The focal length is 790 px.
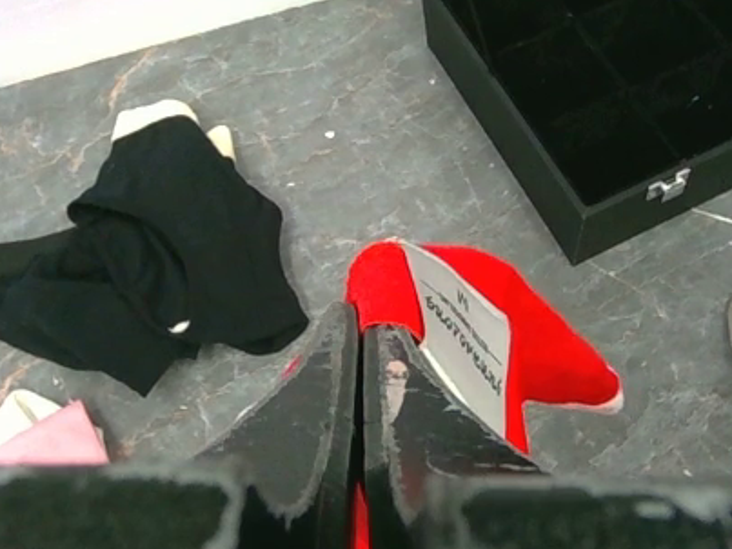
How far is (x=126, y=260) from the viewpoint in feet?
1.908

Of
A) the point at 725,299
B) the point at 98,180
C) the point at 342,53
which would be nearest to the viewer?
the point at 725,299

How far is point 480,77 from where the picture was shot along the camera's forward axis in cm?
57.5

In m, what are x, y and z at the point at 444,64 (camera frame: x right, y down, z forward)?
(0.065, -0.177, 0.649)

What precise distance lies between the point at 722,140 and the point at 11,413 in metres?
0.551

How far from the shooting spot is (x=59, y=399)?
587 mm

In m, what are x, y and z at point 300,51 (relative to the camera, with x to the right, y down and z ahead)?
(-0.058, -0.198, 0.688)

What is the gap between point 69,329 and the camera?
0.545 meters

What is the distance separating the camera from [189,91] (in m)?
0.688

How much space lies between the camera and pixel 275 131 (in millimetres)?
657

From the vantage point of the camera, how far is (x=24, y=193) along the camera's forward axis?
668 mm

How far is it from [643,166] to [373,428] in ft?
1.657

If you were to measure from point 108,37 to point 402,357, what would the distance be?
27.23 inches

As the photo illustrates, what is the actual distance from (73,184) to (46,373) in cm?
16.5

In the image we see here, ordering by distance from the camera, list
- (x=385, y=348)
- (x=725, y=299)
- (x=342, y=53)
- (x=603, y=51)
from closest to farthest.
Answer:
(x=385, y=348) → (x=725, y=299) → (x=603, y=51) → (x=342, y=53)

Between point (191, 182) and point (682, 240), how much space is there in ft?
1.200

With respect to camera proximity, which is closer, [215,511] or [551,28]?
[215,511]

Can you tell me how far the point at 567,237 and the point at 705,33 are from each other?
19.1 centimetres

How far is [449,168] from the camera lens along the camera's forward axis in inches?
24.38

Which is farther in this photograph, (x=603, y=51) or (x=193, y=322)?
(x=603, y=51)

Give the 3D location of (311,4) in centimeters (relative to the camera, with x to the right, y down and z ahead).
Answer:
(-5.1, -24.9, 71.0)

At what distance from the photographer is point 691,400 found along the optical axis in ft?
1.711

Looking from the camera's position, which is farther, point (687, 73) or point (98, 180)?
point (98, 180)
